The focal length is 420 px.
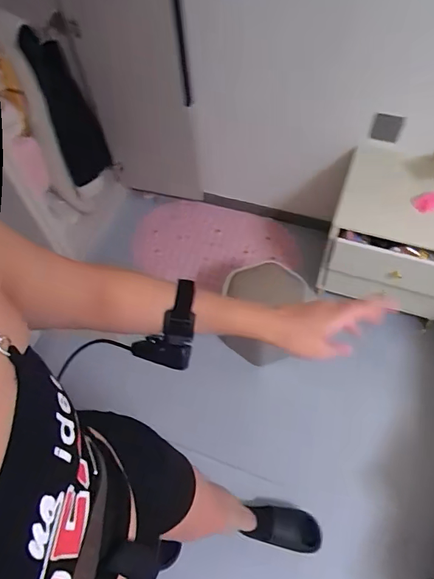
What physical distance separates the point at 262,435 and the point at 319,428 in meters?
0.234

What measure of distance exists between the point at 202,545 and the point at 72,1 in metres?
1.871

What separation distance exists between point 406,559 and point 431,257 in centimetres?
99.3

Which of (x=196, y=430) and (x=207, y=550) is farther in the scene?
(x=196, y=430)

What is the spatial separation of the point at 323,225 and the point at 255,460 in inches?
39.13

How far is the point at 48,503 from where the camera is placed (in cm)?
28.3

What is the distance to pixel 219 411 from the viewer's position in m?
1.810

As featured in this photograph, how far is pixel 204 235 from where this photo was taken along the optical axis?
1.768 meters

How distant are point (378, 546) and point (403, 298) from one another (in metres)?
0.850

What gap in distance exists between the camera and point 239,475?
1.702 metres

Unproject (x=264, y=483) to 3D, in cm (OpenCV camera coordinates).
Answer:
(18.8, 76.4, 166.8)

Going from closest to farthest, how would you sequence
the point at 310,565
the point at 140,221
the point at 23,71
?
1. the point at 23,71
2. the point at 310,565
3. the point at 140,221

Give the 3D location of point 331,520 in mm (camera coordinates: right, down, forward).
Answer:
(419, 844, 1550)

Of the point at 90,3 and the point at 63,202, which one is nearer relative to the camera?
the point at 90,3

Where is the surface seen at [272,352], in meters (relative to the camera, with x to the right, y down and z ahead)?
(0.190, 0.215, 1.448)

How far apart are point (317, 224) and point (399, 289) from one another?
0.482 meters

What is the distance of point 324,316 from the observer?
1.576 feet

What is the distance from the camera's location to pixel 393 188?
1.313 meters

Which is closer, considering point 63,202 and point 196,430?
point 63,202

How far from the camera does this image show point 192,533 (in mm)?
761

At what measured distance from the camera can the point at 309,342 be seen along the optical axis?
48.7cm

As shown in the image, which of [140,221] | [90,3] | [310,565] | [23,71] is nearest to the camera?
[90,3]

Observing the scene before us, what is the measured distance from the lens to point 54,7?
1.224 m
